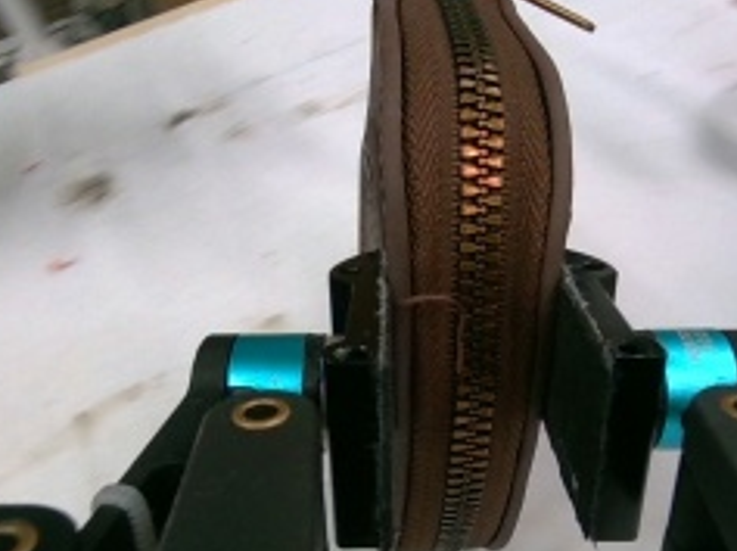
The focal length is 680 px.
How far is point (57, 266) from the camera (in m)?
0.282
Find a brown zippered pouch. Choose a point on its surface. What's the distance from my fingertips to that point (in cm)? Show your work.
Where the fingertips would meet: at (466, 384), depth ≈ 11.2 cm
Brown zippered pouch: at (464, 138), depth ≈ 9.2 cm
Ahead = object depth − fingertip depth = 9.2 − 11.2 = -2.0 cm
Right of the fingertips ≈ -0.2 cm
Down from the fingertips ≈ -3.5 cm
Distance = √(ahead² + right² + down²) = √((-2.0)² + (-0.2)² + (-3.5)²) = 4.0 cm
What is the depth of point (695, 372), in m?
0.086
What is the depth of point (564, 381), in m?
0.099
